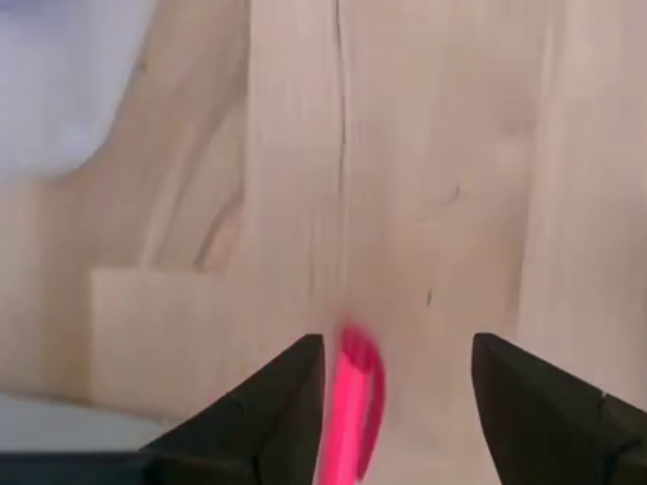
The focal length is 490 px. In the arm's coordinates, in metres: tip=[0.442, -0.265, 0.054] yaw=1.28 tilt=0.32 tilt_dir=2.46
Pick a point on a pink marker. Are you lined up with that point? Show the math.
Pink marker: pixel (352, 406)
Going straight down, the gripper lands at: (369, 323)
Offset right in the picture ≈ -0.007 m
Offset up in the picture ≈ -0.026 m
Picture right, in the arm's axes = (cos(yaw), sin(yaw)) = (cos(1.28), sin(1.28)) = (0.287, 0.958)
Picture up, in the arm's axes = (-sin(yaw), cos(yaw)) = (-0.958, 0.287)
Move = offset right * picture right + offset up * picture up = -0.007 * (0.287, 0.958) + (-0.026) * (-0.958, 0.287) = (0.023, -0.014) m
Target = tip + move = (0.442, -0.265) + (0.023, -0.014) = (0.465, -0.279) m
Length of the move = sqrt(0.023^2 + (-0.014)^2) = 0.027 m
Lined up (within 0.02 m)? 0.027 >= 0.02, so no
